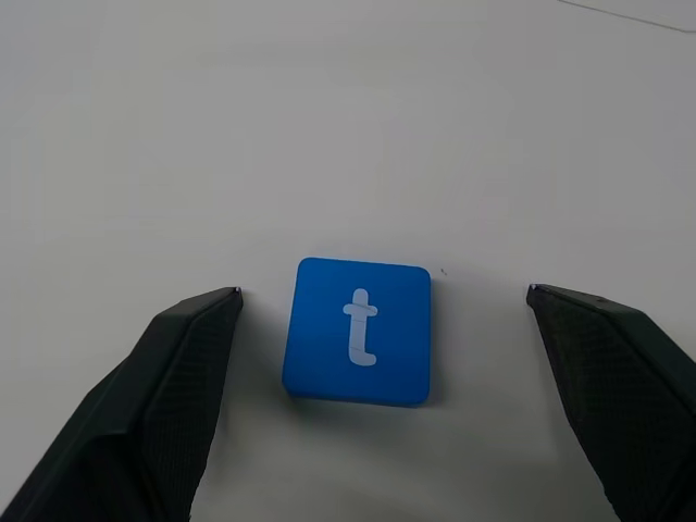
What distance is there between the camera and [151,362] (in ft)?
0.210

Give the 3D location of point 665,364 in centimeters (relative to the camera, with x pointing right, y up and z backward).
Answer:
(4.8, -1.5, -6.3)

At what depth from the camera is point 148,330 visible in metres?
0.071

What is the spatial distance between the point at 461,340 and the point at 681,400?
0.047 meters

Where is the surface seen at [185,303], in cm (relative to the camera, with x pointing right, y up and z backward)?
(-3.0, -0.8, -8.2)

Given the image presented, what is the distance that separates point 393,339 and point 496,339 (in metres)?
0.028

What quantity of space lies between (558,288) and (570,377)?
2.0 centimetres

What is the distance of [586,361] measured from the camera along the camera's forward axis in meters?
0.078

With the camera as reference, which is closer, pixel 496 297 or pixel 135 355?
pixel 135 355

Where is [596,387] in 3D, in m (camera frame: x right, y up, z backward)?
(0.045, -0.022, -0.075)

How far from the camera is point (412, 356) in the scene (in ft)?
0.292

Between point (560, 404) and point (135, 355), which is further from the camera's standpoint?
point (560, 404)

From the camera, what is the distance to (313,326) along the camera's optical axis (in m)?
0.091

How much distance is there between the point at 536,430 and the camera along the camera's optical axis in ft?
0.301

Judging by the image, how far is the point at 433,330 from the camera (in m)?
0.103

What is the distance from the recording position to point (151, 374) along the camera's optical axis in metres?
0.062

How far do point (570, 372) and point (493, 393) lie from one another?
0.060 feet

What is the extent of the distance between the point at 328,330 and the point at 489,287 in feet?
0.140

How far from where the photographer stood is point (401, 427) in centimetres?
9.4

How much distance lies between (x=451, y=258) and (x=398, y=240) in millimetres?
14
